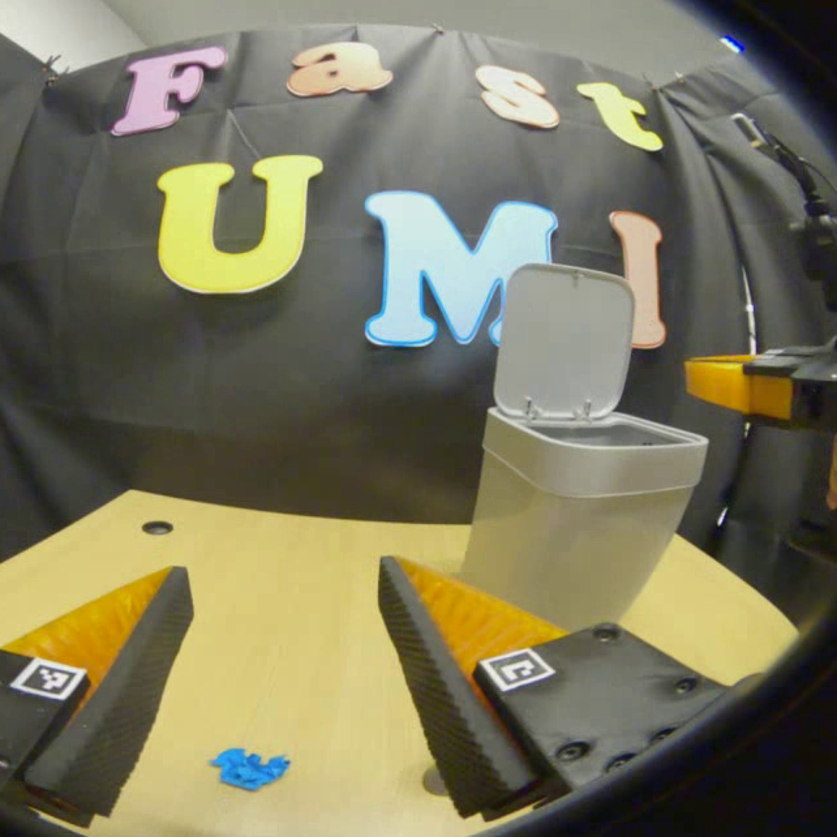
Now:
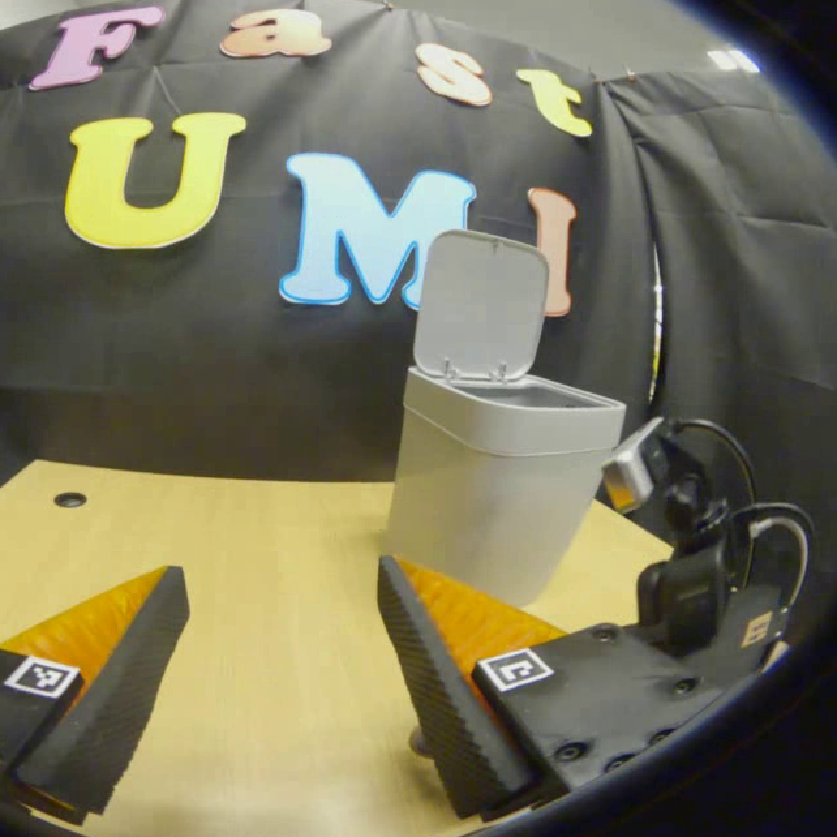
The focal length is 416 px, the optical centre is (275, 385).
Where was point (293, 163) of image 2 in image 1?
[372, 203]
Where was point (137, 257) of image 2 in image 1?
[228, 300]
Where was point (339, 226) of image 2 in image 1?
[422, 265]
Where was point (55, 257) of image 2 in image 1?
[149, 299]
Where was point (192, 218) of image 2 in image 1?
[278, 262]
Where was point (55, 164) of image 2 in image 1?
[144, 209]
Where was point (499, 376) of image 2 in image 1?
[584, 414]
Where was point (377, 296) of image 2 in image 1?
[463, 336]
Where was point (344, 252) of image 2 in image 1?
[428, 291]
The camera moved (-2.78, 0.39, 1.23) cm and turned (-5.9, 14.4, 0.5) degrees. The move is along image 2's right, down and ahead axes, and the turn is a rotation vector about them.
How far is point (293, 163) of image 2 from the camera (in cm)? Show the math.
Same point in image 1: (372, 203)
Lens distortion: too large to triangulate
Depth by eye ≈ 67.7 cm
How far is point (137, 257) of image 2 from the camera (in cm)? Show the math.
Same point in image 1: (228, 300)
Lens distortion: too large to triangulate
Depth by eye ≈ 71.3 cm
